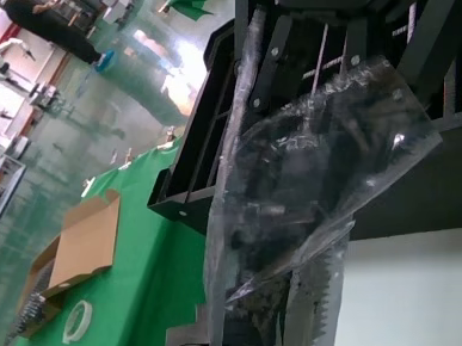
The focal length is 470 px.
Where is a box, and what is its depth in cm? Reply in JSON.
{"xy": [81, 252], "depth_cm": 114.5}
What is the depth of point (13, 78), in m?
7.342
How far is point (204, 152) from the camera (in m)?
0.652
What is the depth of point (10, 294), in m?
4.369
